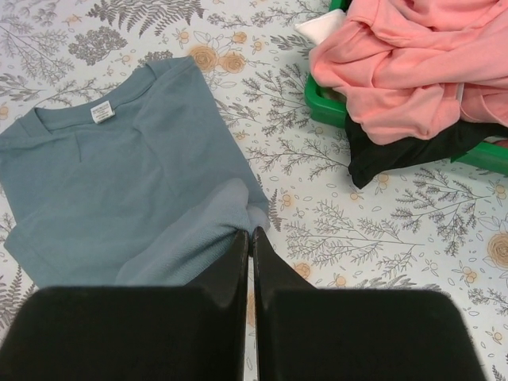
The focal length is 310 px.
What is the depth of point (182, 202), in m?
0.36
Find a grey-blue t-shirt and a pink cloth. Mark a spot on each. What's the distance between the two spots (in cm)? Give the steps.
Grey-blue t-shirt: pixel (136, 198), depth: about 36.1 cm
Pink cloth: pixel (399, 57), depth: about 26.8 cm
Offset in the image plane: about 29.0 cm
Depth offset = 36.1 - 26.8 = 9.3 cm
Straight-line distance = sqrt(offset in the image plane^2 + depth offset^2) = sqrt(29.0^2 + 9.3^2) = 30.5 cm
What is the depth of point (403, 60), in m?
0.27
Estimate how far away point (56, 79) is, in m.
0.39
